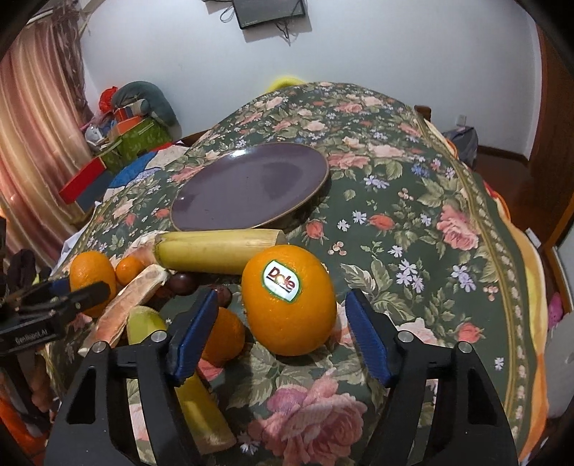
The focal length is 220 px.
How much more distant than point column 235, row 403 is the plate at pixel column 248, row 186? Close to 16.7 cm.
How much more distant than point column 210, row 171 is point column 396, row 91? Close to 74.3 cm.
How much more distant than point column 428, row 304 is point column 125, row 137? Close to 99.2 cm.
How much more distant than point column 174, row 205 is point column 244, row 156? Close to 5.9 cm.
What is the Euclidean distance between the plate at pixel column 248, row 186 and point column 428, row 304? Best guess: 23.1 cm.
